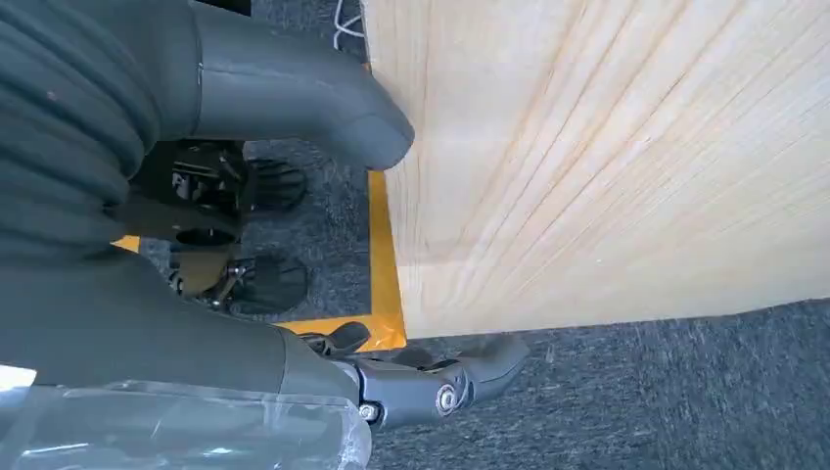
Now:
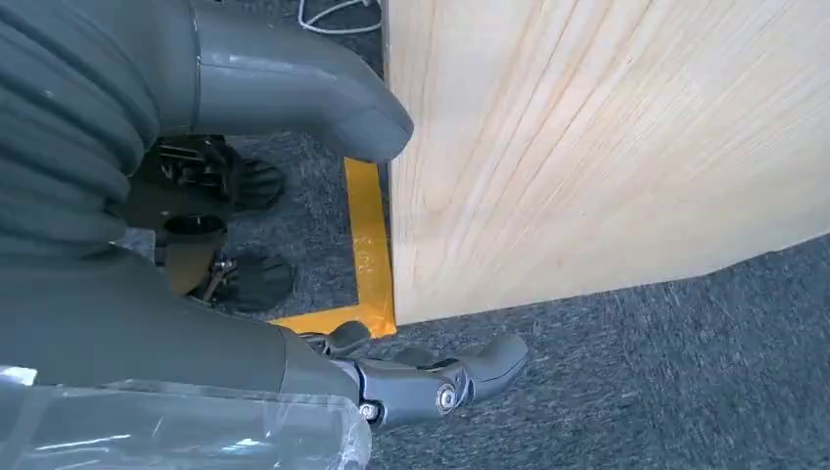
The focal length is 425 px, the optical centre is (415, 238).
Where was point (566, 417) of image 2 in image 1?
[573, 450]
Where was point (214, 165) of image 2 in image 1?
[228, 182]
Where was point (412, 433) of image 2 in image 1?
[413, 449]
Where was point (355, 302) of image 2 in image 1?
[368, 311]
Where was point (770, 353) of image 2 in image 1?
[802, 405]
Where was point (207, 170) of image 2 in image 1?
[221, 187]
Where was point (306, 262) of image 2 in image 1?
[323, 268]
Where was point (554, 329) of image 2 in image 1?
[568, 357]
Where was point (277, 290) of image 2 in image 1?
[292, 293]
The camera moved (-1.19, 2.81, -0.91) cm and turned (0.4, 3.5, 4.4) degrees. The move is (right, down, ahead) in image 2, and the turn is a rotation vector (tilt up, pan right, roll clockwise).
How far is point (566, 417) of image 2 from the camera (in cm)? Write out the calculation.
In image 1: (573, 450)
Lens distortion: small
With the camera's turn undone = (573, 450) rotated by (-0.4, -3.5, -4.4) degrees = (560, 438)
Parallax in y = 438 − 417 = 21 px
Pixels from centre = 438 − 238 = 200 px
Depth = (focal length × move down − pixels from centre × move ahead) ÷ parallax = (425 × 2.81 − 200 × (-0.91)) ÷ 21 = (1194.25 − (-182)) ÷ 21 = 1376.25 ÷ 21 = 65.5 cm
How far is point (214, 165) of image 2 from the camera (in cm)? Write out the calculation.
In image 1: (228, 182)
Lens distortion: small
With the camera's turn undone = (228, 182) rotated by (-0.4, -3.5, -4.4) degrees = (193, 199)
Parallax in y = 199 − 165 = 34 px
Pixels from centre = 199 − 238 = -39 px
Depth = (focal length × move down − pixels from centre × move ahead) ÷ parallax = (425 × 2.81 − (-39) × (-0.91)) ÷ 34 = (1194.25 − 35.49) ÷ 34 = 1158.76 ÷ 34 = 34.1 cm
